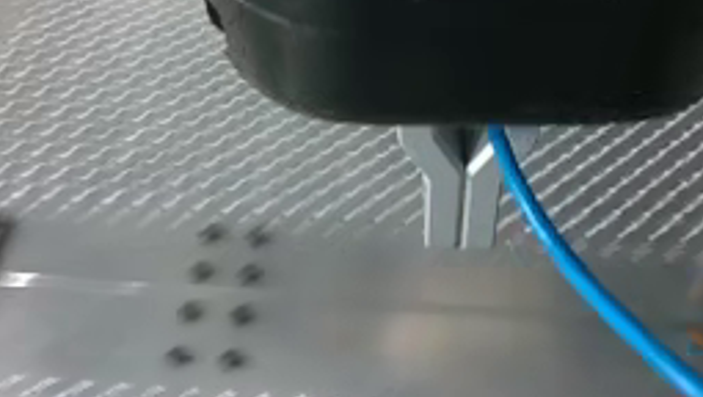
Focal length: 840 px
depth at pixel (299,202): 563 mm
viewer distance to pixel (197,326): 502 mm
pixel (618,285) z distance from camera: 512 mm
pixel (365,260) z-depth: 530 mm
